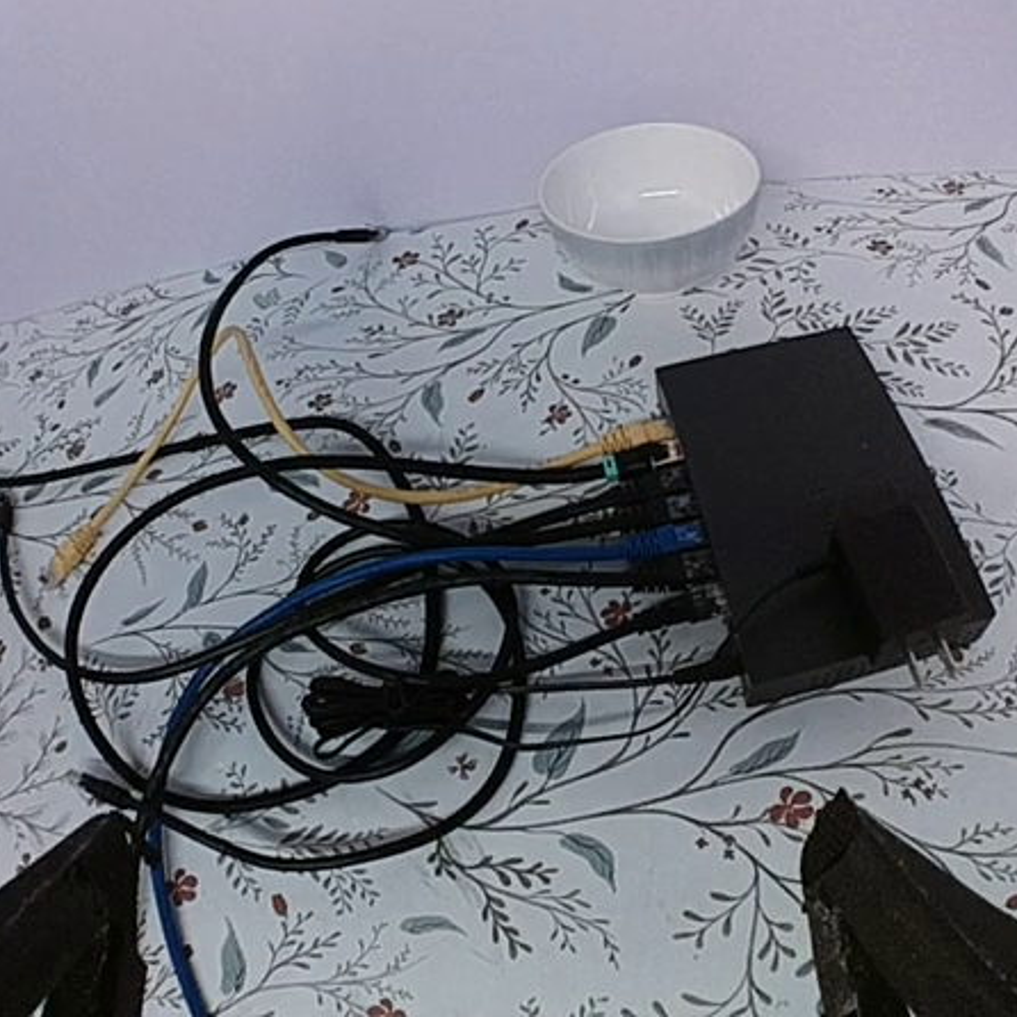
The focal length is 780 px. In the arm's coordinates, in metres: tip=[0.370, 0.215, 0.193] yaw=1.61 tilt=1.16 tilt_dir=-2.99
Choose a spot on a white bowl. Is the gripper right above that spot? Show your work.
White bowl: at (646, 201)
Where the gripper would land: (617, 948)
Gap right in the picture ≈ 0.074 m
Gap up in the picture ≈ 0.367 m
Picture right, in the arm's axes = (cos(yaw), sin(yaw)) = (cos(1.61), sin(1.61)) = (-0.039, 0.999)
Picture up, in the arm's axes = (-sin(yaw), cos(yaw)) = (-0.999, -0.039)
Move = gap right × picture right + gap up × picture up = 0.074 × (-0.039, 0.999) + 0.367 × (-0.999, -0.039) = (-0.370, 0.060) m
New position = tip + move = (0.370, 0.215) + (-0.370, 0.060) = (0.000, 0.275) m
Length of the move = √((-0.370)² + 0.060²) = 0.375 m
Lined up (within 0.02 m)? 0.375 ≥ 0.02, so no
